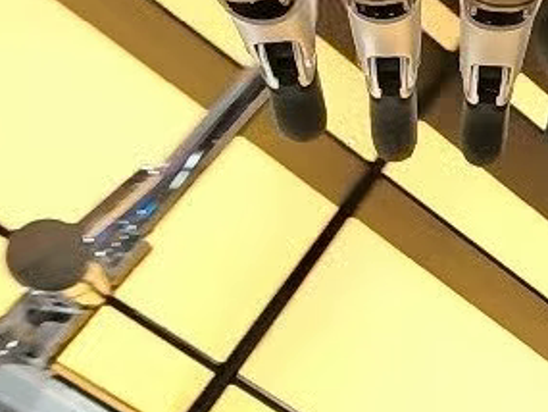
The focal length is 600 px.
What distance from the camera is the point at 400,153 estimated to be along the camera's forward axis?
21.2 cm

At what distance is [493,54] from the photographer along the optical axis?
0.157 meters

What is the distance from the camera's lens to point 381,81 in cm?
18.6

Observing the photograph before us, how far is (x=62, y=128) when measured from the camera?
79.7 cm

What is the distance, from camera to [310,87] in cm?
17.5

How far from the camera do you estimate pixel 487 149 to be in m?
0.198
